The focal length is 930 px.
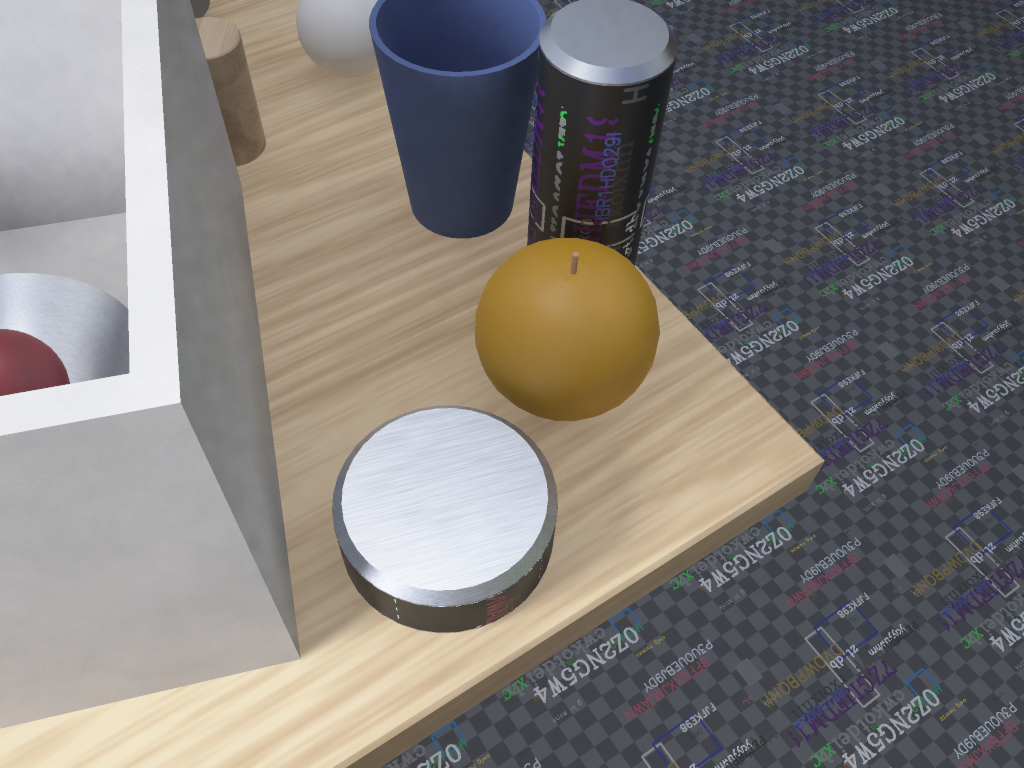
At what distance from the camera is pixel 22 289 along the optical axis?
0.343 metres

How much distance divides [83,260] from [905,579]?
1.066 meters

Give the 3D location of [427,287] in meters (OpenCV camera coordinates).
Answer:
(-0.041, -0.047, 0.453)

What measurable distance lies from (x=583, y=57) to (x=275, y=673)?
9.98 inches

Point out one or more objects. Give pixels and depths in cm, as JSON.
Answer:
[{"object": "cup", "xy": [459, 111], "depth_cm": 39.7}]

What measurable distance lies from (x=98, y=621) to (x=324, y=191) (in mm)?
272

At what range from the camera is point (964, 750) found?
106.6 centimetres

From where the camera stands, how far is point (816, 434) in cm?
130.9

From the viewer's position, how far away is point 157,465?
22.5 centimetres

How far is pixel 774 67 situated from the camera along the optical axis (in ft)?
5.883

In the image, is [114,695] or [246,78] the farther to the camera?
[246,78]

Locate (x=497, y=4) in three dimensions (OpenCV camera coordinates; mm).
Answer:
(-7, -174, 428)

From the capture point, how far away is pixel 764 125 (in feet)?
5.554

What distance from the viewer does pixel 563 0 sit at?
190.3cm

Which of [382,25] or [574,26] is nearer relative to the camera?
[574,26]

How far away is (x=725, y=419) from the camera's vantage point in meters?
0.413

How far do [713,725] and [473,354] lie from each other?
0.802 m

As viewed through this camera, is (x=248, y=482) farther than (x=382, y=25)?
No
